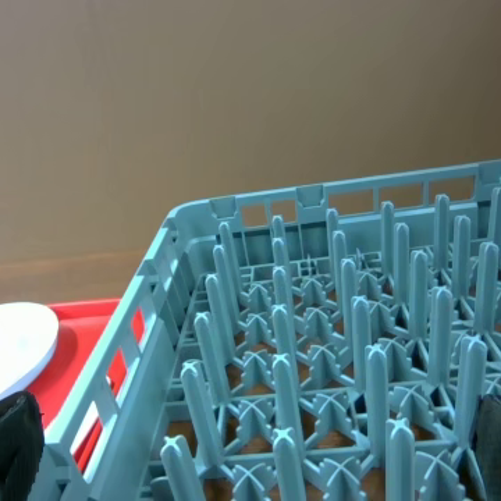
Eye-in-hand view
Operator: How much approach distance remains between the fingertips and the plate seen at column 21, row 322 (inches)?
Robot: 12.6 in
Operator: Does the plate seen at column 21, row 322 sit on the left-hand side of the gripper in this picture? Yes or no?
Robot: yes
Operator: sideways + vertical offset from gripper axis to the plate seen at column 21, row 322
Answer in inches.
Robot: left 9.7 in, then down 7.5 in
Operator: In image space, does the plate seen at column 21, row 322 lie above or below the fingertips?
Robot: above
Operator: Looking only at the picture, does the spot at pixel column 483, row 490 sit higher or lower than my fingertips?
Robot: lower
